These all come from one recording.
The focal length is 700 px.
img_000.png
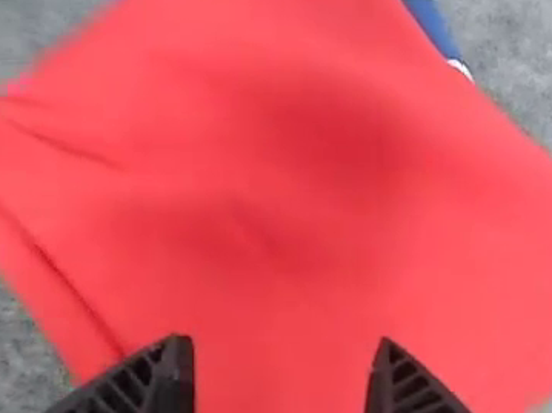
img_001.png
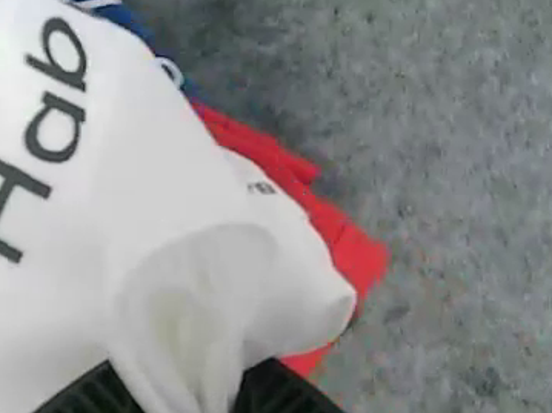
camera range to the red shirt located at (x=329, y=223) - 224 mm
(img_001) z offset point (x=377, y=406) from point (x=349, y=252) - 54 mm
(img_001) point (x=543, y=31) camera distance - 338 mm
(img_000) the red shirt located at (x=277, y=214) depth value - 188 mm
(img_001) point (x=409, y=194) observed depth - 300 mm
